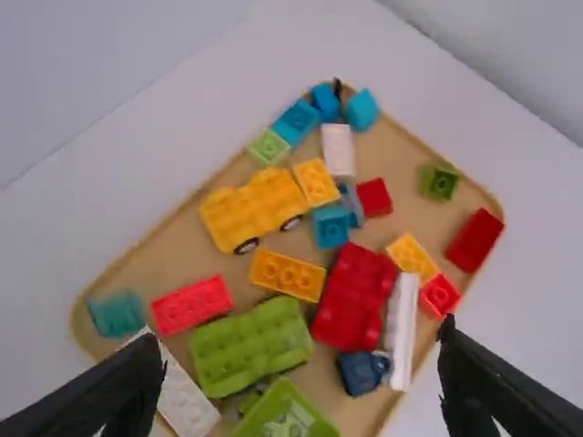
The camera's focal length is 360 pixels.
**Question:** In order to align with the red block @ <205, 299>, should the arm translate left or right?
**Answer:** left

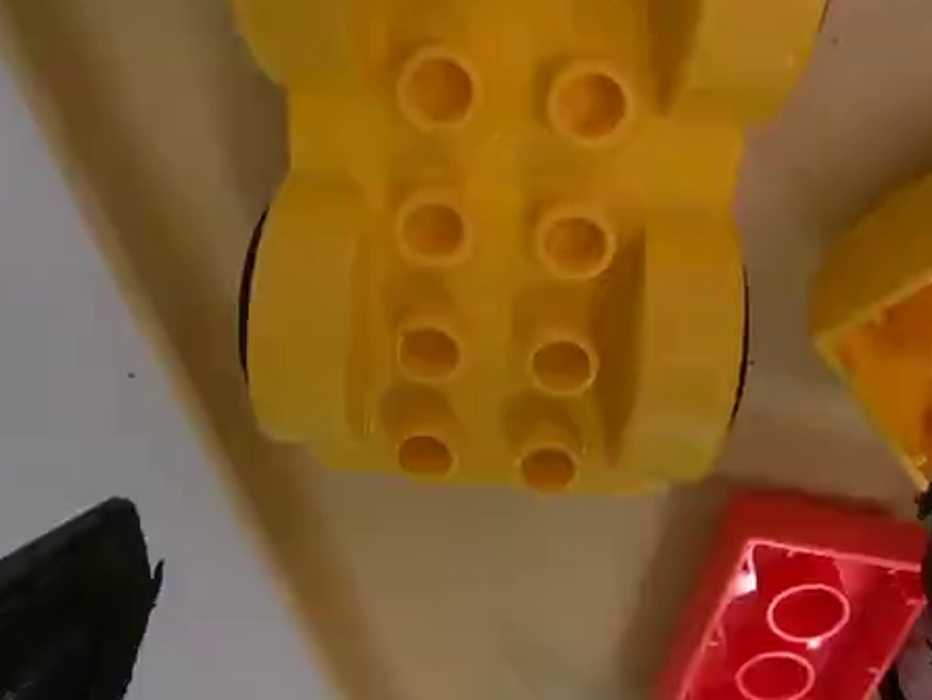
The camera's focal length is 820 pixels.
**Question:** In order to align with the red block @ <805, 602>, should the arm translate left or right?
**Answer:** right

